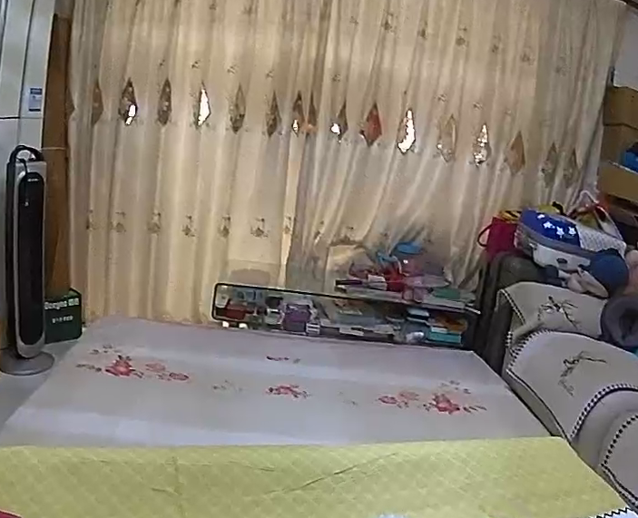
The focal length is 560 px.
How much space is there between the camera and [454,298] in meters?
2.842

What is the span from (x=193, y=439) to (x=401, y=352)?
126.5cm

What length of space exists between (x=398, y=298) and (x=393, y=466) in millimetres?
2375

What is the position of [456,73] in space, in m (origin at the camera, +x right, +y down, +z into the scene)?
(0.755, -1.049, 2.910)

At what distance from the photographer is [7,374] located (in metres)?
2.124

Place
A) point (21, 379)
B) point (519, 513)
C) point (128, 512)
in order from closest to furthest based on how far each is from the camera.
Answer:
1. point (128, 512)
2. point (519, 513)
3. point (21, 379)

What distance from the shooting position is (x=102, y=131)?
9.130 feet

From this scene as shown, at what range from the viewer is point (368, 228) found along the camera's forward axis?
10.194 ft

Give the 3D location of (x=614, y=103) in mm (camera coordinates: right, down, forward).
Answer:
(1716, -987, 2863)

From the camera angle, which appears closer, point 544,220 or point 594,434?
point 594,434

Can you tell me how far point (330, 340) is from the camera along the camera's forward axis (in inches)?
102.23

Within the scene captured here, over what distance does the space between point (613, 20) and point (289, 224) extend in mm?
2369

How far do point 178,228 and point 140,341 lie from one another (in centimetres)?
78.8

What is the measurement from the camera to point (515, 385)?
7.223 feet

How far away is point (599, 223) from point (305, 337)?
1692mm

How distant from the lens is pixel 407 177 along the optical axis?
3043 millimetres

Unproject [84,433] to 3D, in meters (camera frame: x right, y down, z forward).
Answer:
(-0.679, 0.486, 1.454)

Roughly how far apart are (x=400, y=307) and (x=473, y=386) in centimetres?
67.7

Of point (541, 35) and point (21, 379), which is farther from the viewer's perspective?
point (541, 35)

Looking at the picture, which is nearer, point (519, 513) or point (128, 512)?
point (128, 512)

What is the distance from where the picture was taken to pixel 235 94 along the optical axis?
2.888m

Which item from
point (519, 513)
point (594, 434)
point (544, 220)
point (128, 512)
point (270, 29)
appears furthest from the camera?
point (270, 29)

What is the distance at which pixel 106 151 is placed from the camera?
9.187ft
